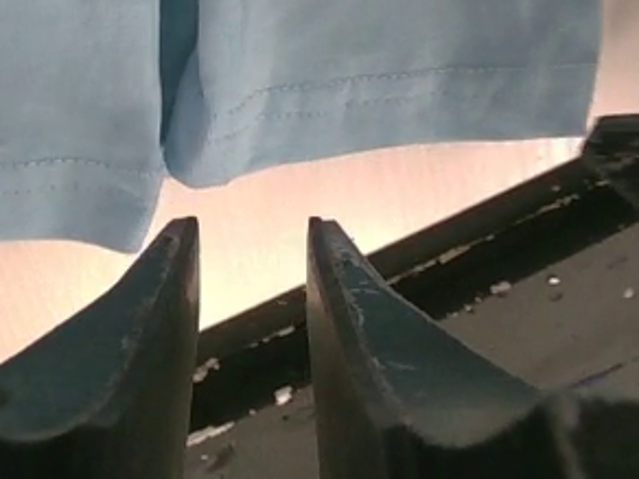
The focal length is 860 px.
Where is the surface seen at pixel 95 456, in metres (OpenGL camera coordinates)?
(-0.016, -0.015, -0.062)

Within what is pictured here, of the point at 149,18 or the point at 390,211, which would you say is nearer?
the point at 149,18

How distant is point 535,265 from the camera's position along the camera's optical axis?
277 millimetres

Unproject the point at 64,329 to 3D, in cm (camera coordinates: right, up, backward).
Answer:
(-2.8, -1.0, -9.4)

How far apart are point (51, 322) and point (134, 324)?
126 mm

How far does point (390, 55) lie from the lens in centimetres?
21.1

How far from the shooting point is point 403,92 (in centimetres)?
21.8

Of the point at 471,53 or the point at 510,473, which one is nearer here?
the point at 510,473

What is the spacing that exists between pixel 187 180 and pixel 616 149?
0.103 m

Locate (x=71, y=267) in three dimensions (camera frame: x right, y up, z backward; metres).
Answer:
(-0.061, -0.007, -0.207)

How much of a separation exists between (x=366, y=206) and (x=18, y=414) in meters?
0.175

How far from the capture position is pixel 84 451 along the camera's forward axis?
0.058 meters

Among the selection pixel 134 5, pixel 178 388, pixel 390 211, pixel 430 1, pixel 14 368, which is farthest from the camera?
pixel 390 211

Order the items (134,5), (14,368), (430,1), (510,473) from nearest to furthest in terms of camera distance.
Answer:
(510,473), (14,368), (134,5), (430,1)

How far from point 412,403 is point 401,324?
0.083 ft

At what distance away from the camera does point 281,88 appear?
0.202 metres

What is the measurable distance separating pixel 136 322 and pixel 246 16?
108mm

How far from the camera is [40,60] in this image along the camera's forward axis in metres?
0.174

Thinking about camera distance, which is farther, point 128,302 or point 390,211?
point 390,211

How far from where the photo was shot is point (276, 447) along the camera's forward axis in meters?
0.263

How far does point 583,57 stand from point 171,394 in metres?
0.172

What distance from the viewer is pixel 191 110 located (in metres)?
0.187

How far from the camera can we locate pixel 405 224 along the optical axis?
0.247 m
